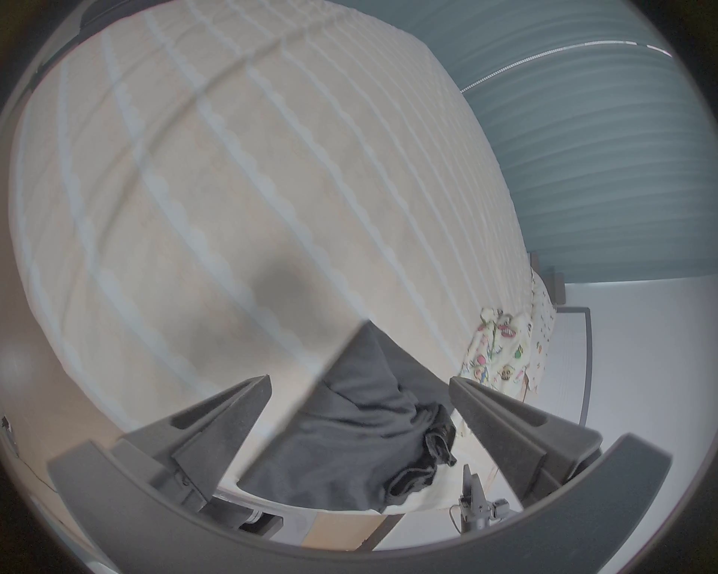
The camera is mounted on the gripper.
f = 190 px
Is the camera more than 70 millimetres away from the spot at (247, 157)? Yes or no?
Yes.

The spot at (221, 318) nearer to the lens than the spot at (276, 355)? Yes or no?
Yes.

Does the spot at (260, 267) lie beyond 70 millimetres of the camera? Yes or no?
Yes.

What's the distance to the spot at (310, 139) from the camera position? (Unit: millimeters)
179 millimetres.

Can you tell how far the spot at (364, 346) is from the camera? (Unit: millimeters)
196 millimetres.

What's the spatial distance between the spot at (310, 139) and the spot at (247, 157)? (Unit: millimeters)
75 millimetres.

What depth does the camera see the spot at (393, 359) at? (Unit: millimeters)
223 millimetres.

What's the length of the vector from the spot at (260, 267) to the spot at (221, 318)? (Unit: millimeters)
52 millimetres.

